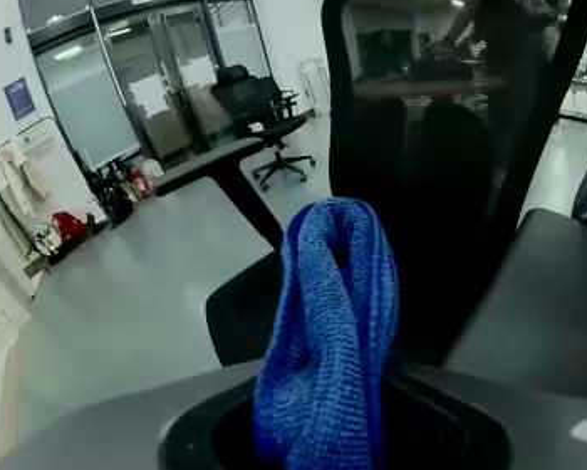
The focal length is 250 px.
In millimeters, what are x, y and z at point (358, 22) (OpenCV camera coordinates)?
(113, -416, 396)

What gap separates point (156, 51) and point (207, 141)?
153.7 cm

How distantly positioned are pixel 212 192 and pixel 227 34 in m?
2.886

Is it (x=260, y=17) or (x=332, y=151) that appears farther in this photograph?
(x=260, y=17)

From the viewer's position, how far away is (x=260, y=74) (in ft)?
13.291

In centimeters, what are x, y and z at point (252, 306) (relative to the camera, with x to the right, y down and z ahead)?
(-8.8, 15.0, 52.5)

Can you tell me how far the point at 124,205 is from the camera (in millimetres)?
2856

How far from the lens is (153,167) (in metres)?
3.118

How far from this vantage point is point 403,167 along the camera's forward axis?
1.404ft

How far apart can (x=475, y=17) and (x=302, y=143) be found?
9.827 feet

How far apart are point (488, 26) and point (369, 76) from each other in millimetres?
232

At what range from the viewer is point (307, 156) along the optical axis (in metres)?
2.431

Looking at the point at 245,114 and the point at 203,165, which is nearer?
the point at 203,165

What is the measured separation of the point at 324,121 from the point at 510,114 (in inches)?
150.87

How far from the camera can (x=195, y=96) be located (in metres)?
3.499

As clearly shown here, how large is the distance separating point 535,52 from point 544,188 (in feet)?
5.927

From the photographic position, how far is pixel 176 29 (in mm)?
2951

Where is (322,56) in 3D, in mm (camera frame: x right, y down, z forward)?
(476, -3423, 4226)

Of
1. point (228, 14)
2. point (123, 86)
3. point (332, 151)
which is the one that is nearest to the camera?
point (332, 151)

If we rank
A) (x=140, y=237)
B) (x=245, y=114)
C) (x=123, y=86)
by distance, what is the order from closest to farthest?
(x=245, y=114) → (x=140, y=237) → (x=123, y=86)

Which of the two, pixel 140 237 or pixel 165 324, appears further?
pixel 140 237

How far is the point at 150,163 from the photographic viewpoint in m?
3.080

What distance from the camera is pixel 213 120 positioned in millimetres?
3786
